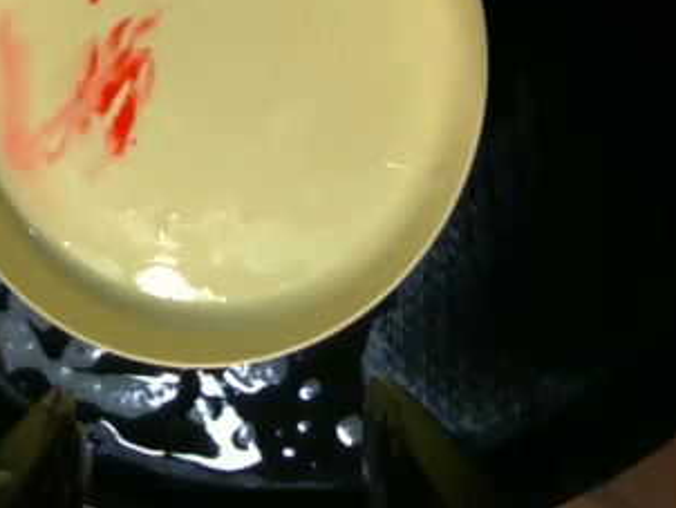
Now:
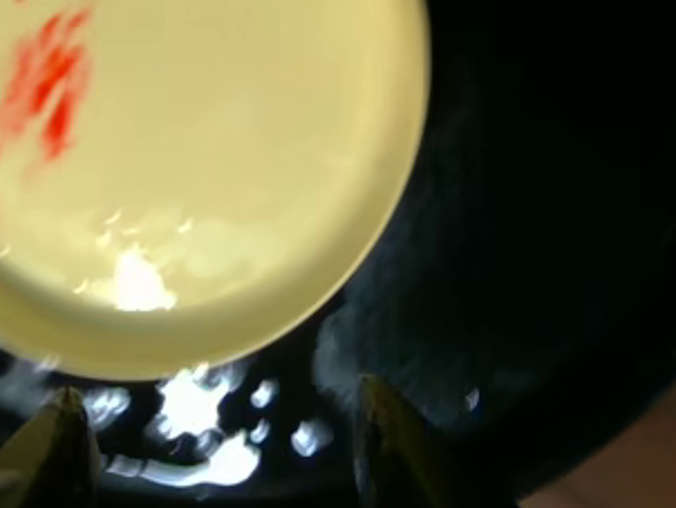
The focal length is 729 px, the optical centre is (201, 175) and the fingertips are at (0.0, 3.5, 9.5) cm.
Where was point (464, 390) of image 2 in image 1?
[507, 395]
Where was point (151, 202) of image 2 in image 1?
[209, 201]
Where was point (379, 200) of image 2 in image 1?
[435, 208]
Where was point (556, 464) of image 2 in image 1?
[590, 476]
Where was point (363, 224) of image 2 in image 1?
[418, 231]
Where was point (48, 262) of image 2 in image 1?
[107, 253]
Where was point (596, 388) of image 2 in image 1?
[641, 399]
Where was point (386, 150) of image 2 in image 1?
[443, 160]
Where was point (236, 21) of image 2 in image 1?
[299, 31]
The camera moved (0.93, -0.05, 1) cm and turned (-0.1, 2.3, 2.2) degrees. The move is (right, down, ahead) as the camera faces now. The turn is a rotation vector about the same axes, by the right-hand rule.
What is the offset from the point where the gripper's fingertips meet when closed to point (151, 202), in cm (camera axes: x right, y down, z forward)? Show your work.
Same point in image 1: (209, 201)
Lens distortion: small
Corrected for the turn = (209, 201) rotated by (0.1, -2.3, -2.2) degrees = (181, 200)
Shift in x = 181 - 151 = 30 px
Pixels from centre = 181 - 201 = -20 px
Depth = (focal length * move right - pixels from centre * move ahead) / shift = (729 * 0.93 - (-20) * 1) / 30 = (677.97 - (-20)) / 30 = 697.97 / 30 = 23.3 cm
Right of the camera = (x - centre x) * depth / focal length = (151 - 201) * 23.3 / 729 = -1.6 cm
Down from the camera = (y - centre y) * depth / focal length = (202 - 175) * 23.3 / 729 = 0.9 cm
From the fingertips = (right, down, depth) - fingertips = (-1.6, 0.9, 23.3) - (0.0, 3.5, 9.5) = (-1.6, -2.6, 13.8) cm
Between the fingers? no
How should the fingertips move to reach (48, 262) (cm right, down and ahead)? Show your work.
Same point in image 1: (107, 253)
Lens distortion: small
Corrected for the turn = (107, 253) rotated by (0.1, -2.3, -2.2) degrees = (80, 256)
Shift in x = 80 - 48 = 32 px
Pixels from centre = 80 - 201 = -121 px
Depth = (focal length * move right - pixels from centre * move ahead) / shift = (729 * 0.93 - (-121) * 1) / 32 = (677.97 - (-121)) / 32 = 798.97 / 32 = 25.0 cm
Right of the camera = (x - centre x) * depth / focal length = (48 - 201) * 25.0 / 729 = -5.2 cm
Down from the camera = (y - centre y) * depth / focal length = (262 - 175) * 25.0 / 729 = 3.0 cm
From the fingertips = (right, down, depth) - fingertips = (-5.2, 3.0, 25.0) - (0.0, 3.5, 9.5) = (-5.2, -0.5, 15.5) cm
Between the fingers? no
